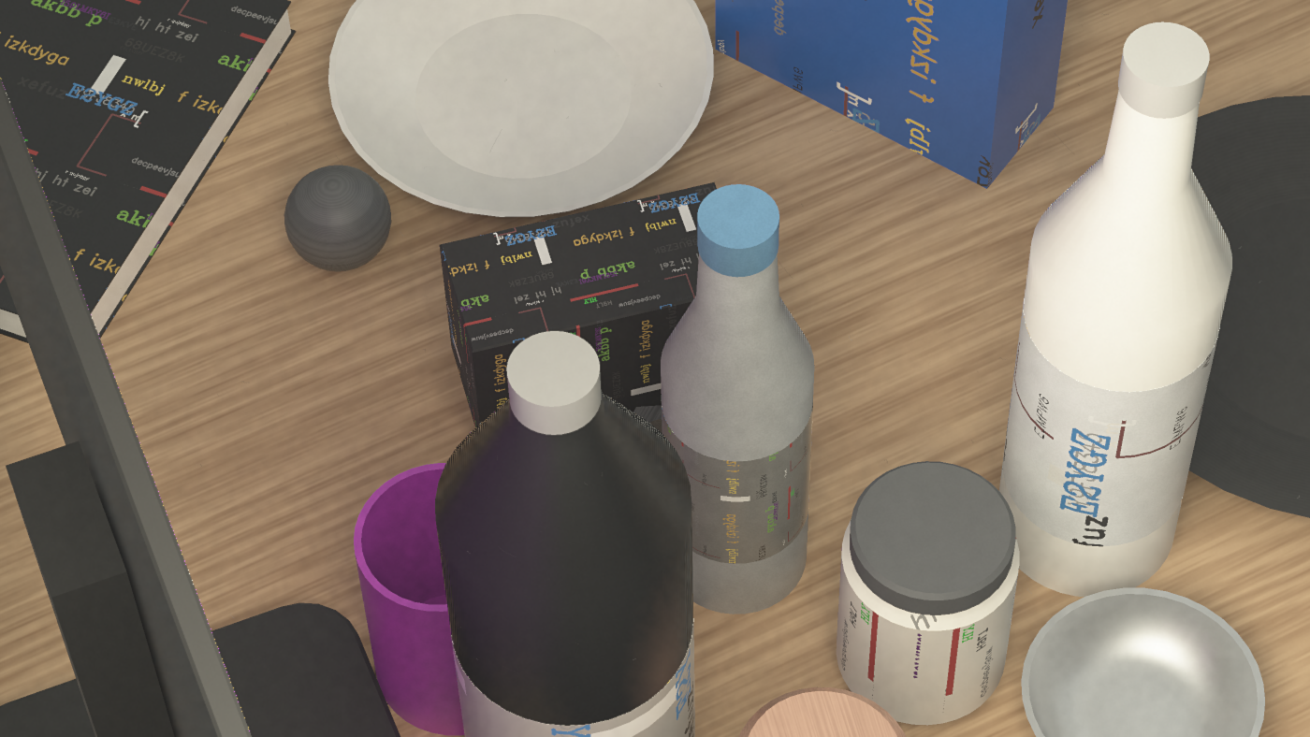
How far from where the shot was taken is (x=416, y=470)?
1249 millimetres

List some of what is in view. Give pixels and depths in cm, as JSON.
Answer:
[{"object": "bottle", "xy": [1118, 337], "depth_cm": 117.5}]

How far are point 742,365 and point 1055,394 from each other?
12.6 cm

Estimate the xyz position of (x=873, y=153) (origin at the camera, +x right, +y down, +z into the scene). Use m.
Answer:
(0.102, -0.100, 1.466)

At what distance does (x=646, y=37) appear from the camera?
149.6 centimetres

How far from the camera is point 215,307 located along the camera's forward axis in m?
1.42

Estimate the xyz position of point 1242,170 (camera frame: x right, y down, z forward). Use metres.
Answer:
(0.269, -0.091, 1.443)

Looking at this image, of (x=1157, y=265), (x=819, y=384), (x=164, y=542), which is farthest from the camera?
(x=819, y=384)

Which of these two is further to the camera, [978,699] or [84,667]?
[978,699]

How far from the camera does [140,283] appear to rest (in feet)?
4.69

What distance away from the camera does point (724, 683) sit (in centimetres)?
130.3

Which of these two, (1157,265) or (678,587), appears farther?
(1157,265)

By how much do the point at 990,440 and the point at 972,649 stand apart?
0.15m

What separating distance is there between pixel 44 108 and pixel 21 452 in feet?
0.59

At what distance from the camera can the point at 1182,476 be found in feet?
4.20

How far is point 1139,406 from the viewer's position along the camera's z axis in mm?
1210

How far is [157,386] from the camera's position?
4.579 ft

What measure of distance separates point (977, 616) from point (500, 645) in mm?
228
